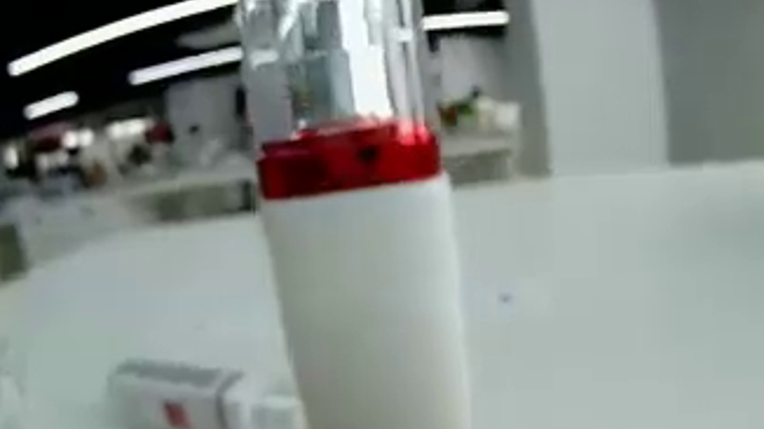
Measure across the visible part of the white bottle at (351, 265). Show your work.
True span ≈ 3.4 cm
Edges: (276, 277), (456, 249)
Span in the image = sqrt((456 - 276)^2 + (277 - 249)^2) = 182 px
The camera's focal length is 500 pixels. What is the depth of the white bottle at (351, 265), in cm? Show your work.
Depth = focal length * true span / span in the image = 500 * 3.4 / 182 = 9.3 cm
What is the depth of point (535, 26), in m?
2.334
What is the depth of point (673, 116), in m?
3.384
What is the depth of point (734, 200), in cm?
55.4
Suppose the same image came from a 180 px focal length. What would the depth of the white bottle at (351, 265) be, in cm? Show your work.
Depth = focal length * true span / span in the image = 180 * 3.4 / 182 = 3.4 cm
